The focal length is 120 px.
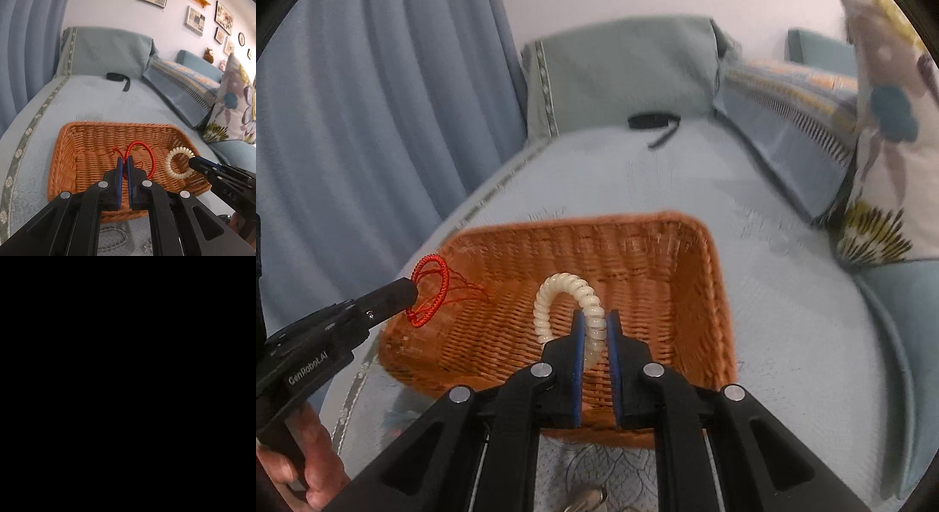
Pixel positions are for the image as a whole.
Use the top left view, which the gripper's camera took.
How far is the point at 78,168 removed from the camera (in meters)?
0.21

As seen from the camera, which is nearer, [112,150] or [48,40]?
[112,150]

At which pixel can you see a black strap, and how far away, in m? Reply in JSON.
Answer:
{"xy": [117, 78], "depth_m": 0.859}

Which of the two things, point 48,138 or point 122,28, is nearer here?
point 48,138

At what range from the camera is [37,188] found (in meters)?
0.16

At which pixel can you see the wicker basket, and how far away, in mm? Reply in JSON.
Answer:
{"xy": [70, 157], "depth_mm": 208}

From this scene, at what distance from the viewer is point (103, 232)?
0.14 m

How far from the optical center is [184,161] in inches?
10.25

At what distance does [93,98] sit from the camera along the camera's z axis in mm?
511

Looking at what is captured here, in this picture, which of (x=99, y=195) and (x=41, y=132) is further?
(x=41, y=132)

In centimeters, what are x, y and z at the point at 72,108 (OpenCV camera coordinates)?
(-20.4, -7.2, 40.9)

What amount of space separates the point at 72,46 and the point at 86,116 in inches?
31.09

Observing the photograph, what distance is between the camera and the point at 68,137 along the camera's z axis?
0.22m

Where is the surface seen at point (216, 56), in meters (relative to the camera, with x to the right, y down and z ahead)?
(1.308, -1.056, 1.174)

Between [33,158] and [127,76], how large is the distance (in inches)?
36.88

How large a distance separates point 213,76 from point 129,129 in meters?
1.66

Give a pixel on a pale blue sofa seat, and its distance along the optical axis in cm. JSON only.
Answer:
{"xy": [105, 102], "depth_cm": 49.5}

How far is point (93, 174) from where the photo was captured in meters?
0.21

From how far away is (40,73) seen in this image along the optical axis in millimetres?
559

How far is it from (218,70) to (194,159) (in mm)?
1776

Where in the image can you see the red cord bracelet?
(141,155)
